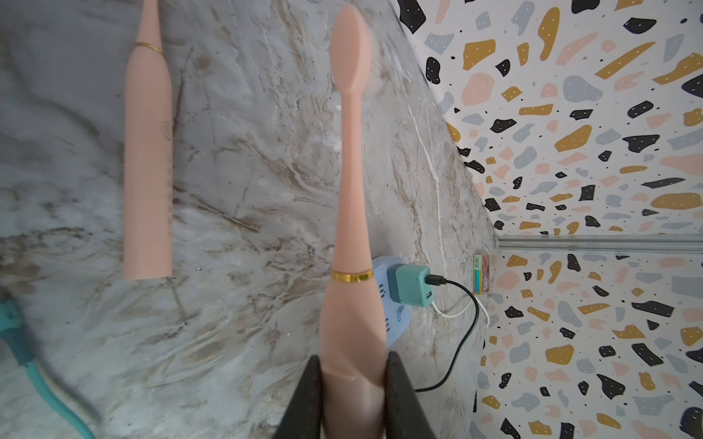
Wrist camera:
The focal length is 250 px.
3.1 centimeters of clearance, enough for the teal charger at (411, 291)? No.
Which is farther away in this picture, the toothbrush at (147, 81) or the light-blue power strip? light-blue power strip
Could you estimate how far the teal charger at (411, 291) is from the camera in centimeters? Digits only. 27.9
